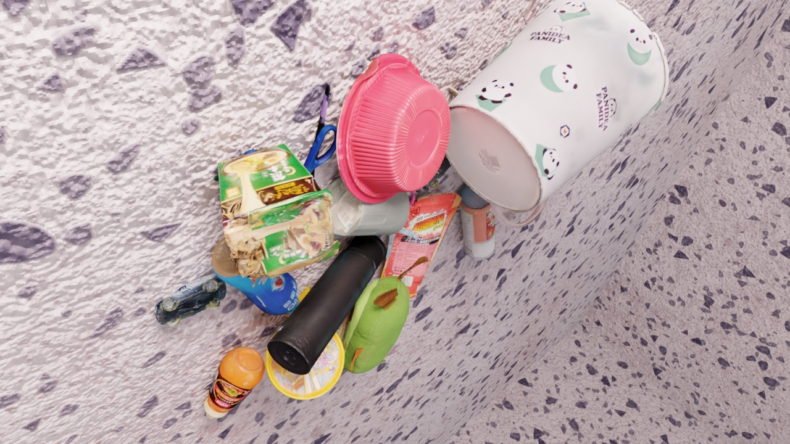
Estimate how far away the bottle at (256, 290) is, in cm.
77.5
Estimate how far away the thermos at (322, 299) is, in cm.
84.3
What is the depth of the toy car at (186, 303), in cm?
70.4
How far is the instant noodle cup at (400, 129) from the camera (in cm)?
71.6
